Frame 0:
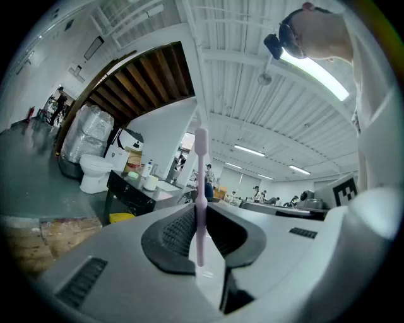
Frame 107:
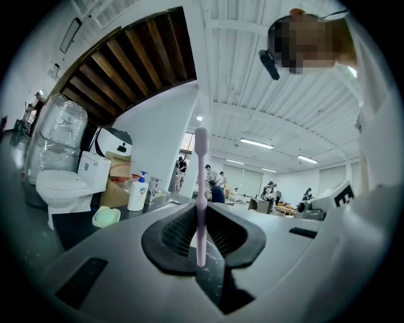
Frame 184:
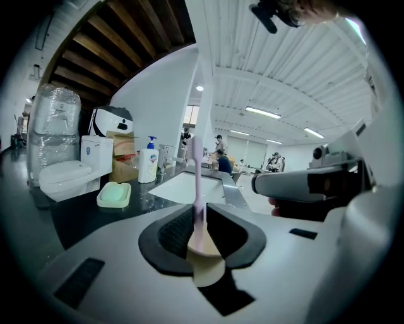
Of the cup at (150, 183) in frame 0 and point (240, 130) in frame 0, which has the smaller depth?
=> the cup at (150, 183) in frame 0
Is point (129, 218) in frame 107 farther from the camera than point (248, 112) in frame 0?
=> no
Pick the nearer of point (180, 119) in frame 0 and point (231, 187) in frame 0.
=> point (180, 119) in frame 0
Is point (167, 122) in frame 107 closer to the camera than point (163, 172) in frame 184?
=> no
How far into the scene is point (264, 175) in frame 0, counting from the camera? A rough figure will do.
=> about 442 centimeters
